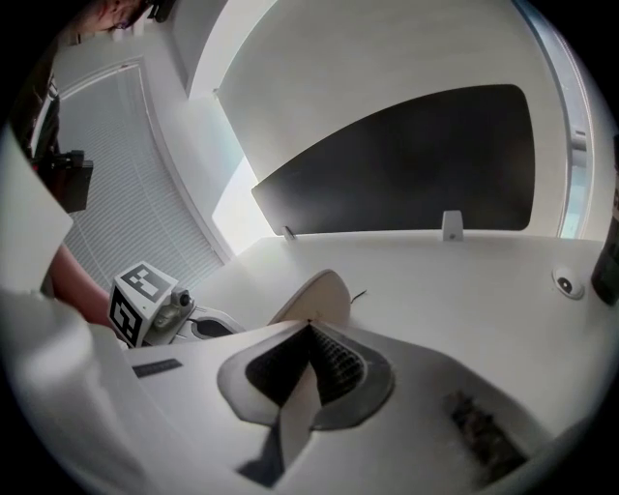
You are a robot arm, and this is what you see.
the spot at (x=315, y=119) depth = 16.5 in.
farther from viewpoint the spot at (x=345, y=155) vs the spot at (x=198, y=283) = The spot at (x=198, y=283).
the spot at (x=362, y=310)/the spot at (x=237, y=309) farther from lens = The spot at (x=237, y=309).
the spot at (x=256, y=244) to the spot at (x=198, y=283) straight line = 15.4 in.
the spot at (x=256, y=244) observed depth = 31.0 in.
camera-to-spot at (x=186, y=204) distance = 23.7 in.
